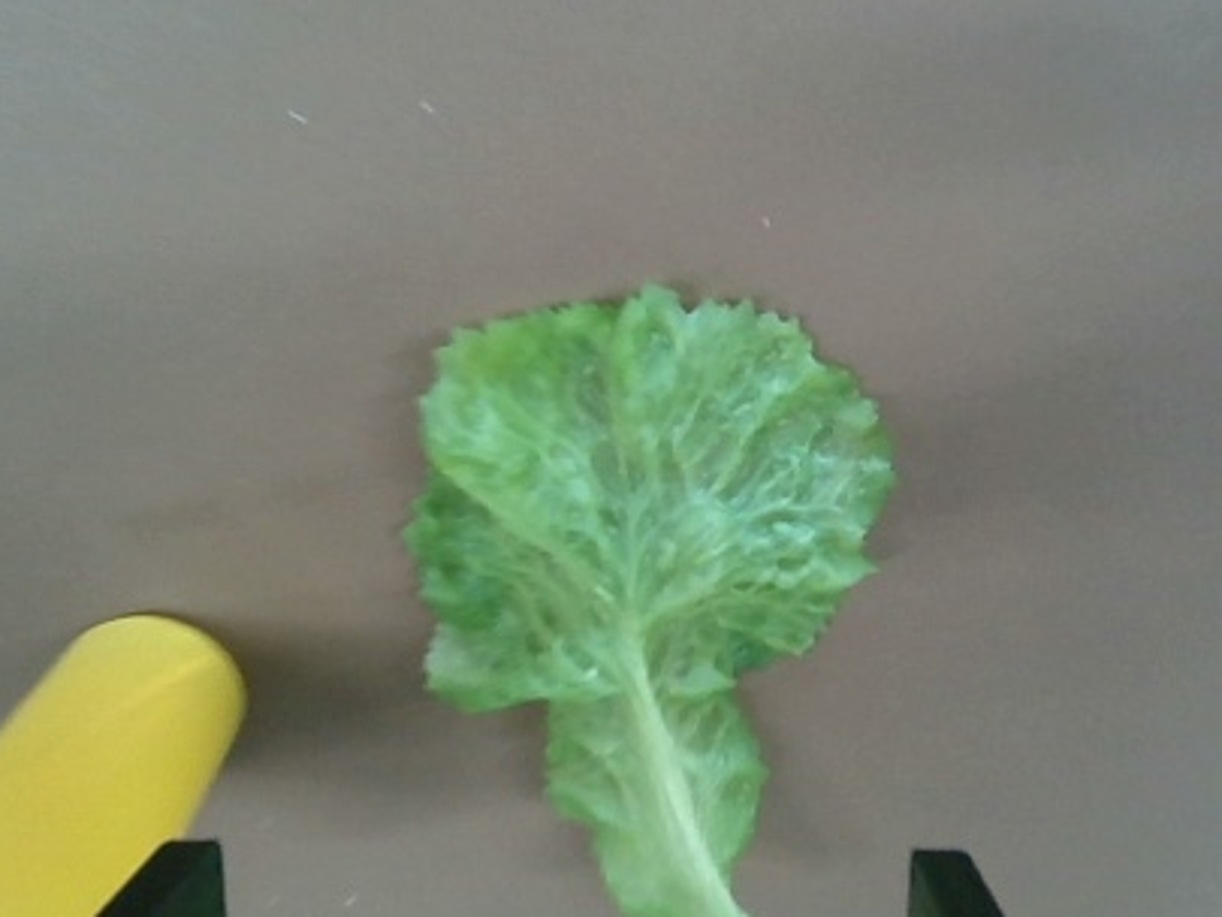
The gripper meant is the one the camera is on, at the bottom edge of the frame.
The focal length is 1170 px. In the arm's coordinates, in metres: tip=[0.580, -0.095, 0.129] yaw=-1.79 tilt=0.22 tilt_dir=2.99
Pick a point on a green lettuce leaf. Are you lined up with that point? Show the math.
Green lettuce leaf: pixel (656, 490)
Going straight down, the gripper lands at: (593, 543)
Error right in the image: about 0.015 m
Error up in the image: about 0.012 m
Image right, in the arm's axes = (cos(yaw), sin(yaw)) = (cos(-1.79), sin(-1.79)) = (-0.217, -0.976)
Image up, in the arm's axes = (-sin(yaw), cos(yaw)) = (0.976, -0.217)
Move = error right * image right + error up * image up = 0.015 * (-0.217, -0.976) + 0.012 * (0.976, -0.217) = (0.008, -0.017) m
New position = tip + move = (0.580, -0.095) + (0.008, -0.017) = (0.588, -0.112) m
Distance to move = sqrt(0.008^2 + (-0.017)^2) = 0.019 m
Lined up (within 0.02 m)? 0.019 < 0.02, so yes
